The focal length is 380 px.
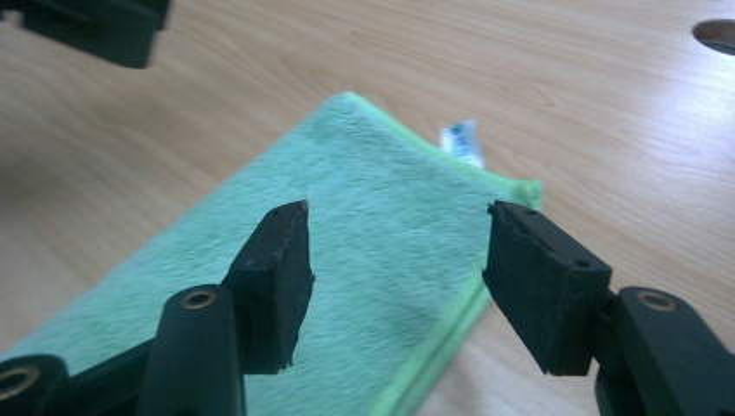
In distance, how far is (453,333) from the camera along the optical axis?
0.140 meters

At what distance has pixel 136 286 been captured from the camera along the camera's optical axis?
15.8 centimetres

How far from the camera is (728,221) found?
0.538ft

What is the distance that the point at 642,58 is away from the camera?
0.791 ft

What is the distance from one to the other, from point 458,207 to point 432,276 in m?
0.034

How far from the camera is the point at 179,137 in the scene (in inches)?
8.83

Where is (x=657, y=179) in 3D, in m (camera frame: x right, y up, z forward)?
(0.141, 0.014, 0.181)

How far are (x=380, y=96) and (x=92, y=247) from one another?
17.5cm

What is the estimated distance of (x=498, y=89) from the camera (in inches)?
9.07

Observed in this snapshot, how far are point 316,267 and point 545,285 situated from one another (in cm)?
10.1

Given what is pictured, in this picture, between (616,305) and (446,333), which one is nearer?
(616,305)

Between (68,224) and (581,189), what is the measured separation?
0.837 ft

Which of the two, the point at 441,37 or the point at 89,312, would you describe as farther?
the point at 441,37

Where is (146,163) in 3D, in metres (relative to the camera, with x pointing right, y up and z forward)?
(-0.124, 0.026, 0.212)

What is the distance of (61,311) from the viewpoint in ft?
0.519

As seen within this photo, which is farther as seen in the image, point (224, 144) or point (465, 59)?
point (465, 59)

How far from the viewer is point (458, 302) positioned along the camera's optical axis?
14.5 centimetres
